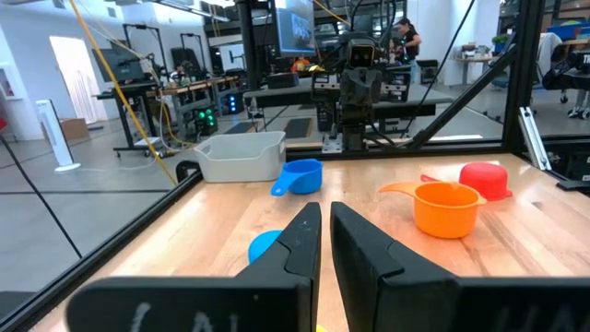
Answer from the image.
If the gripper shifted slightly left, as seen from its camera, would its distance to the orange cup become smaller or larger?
larger
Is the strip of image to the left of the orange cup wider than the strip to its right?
yes
